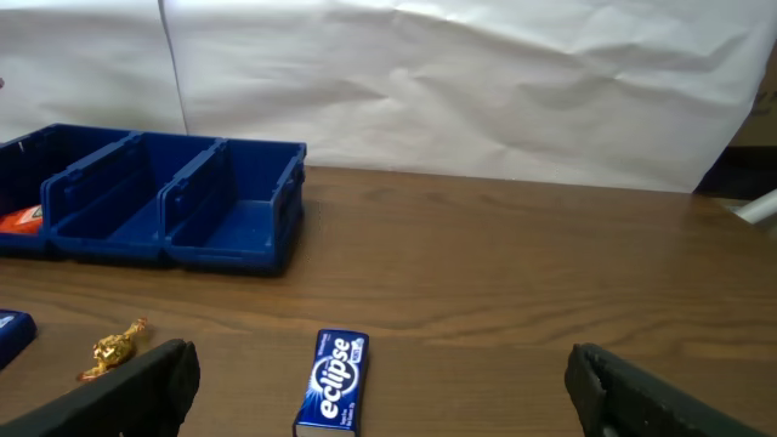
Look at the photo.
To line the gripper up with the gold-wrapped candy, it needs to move 7.6 in left.
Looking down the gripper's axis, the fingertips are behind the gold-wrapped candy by 4.9 in.
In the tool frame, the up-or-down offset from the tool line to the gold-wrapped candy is 5.3 in down.
